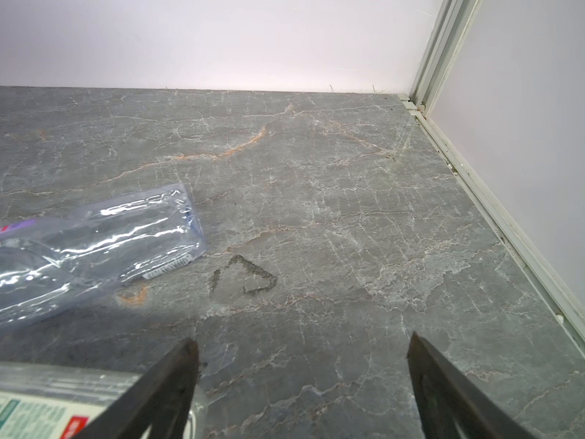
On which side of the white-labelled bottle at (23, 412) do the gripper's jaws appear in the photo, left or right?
Right
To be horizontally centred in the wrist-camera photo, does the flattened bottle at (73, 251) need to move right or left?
Right
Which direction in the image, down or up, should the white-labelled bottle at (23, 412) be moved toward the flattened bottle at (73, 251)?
Up
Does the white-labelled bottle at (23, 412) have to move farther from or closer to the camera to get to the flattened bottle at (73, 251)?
Farther
